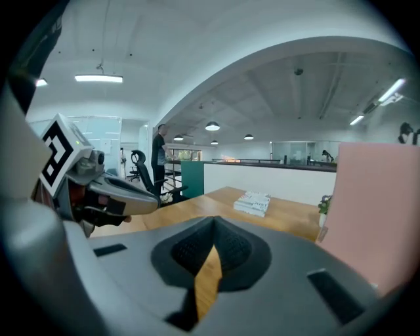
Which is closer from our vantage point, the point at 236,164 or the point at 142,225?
the point at 142,225

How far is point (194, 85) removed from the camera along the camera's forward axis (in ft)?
4.24

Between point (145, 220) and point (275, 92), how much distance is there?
4.77m

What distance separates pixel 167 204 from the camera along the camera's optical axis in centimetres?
120.4

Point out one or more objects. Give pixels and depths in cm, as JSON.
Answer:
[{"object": "books", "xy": [254, 202], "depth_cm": 51.8}]

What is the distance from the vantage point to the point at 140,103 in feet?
8.28

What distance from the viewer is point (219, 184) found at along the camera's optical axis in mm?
1020

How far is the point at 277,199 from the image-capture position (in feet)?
2.01

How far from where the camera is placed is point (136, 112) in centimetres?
249.4

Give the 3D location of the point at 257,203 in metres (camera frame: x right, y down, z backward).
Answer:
(0.245, 0.205, -0.506)

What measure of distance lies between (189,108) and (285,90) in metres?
4.15

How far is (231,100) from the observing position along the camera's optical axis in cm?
370.1

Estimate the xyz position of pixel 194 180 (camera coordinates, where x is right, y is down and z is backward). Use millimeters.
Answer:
(-273, 189, -1331)

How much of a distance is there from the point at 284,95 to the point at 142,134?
581.2 cm

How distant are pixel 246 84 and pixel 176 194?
12.547 ft

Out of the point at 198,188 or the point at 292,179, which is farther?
the point at 198,188

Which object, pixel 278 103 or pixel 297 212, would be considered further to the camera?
pixel 278 103

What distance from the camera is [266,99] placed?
342.6 cm
